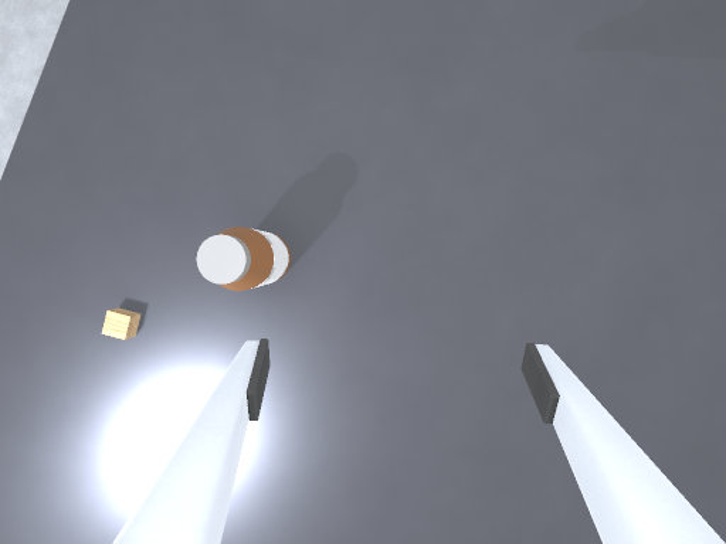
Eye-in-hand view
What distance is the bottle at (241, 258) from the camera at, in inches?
13 in or so.
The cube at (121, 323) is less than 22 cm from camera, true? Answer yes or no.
No.
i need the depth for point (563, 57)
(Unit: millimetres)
448 mm or so.
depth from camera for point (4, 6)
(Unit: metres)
1.20 m from the camera.
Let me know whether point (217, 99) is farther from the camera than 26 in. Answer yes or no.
No.
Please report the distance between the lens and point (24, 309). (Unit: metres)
Maybe 0.46 m.
